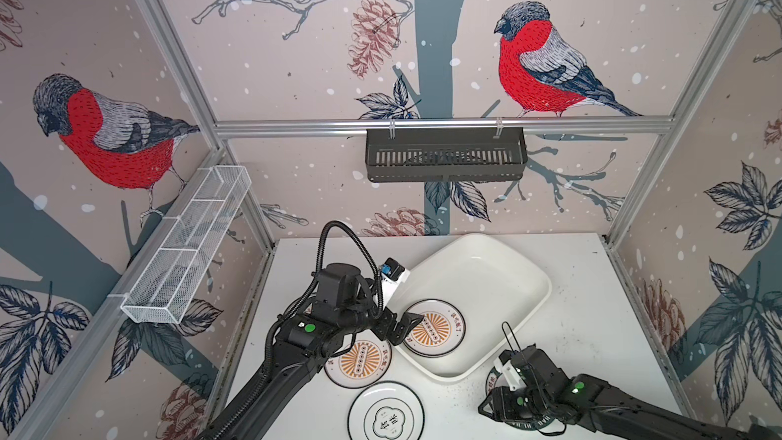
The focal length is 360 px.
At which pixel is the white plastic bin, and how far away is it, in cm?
(497, 289), 106.9 cm
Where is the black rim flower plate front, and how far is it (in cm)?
(386, 421), 85.0 cm
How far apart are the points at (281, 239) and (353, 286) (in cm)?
76.4
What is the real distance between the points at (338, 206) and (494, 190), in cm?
50.7
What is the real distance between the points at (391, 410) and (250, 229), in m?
0.757
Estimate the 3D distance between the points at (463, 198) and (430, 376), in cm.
59.4
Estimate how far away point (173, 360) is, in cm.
82.1
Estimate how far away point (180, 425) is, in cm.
83.8
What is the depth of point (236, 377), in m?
0.936
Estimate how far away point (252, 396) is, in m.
0.459
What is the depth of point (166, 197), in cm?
81.4
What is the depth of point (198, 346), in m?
0.903
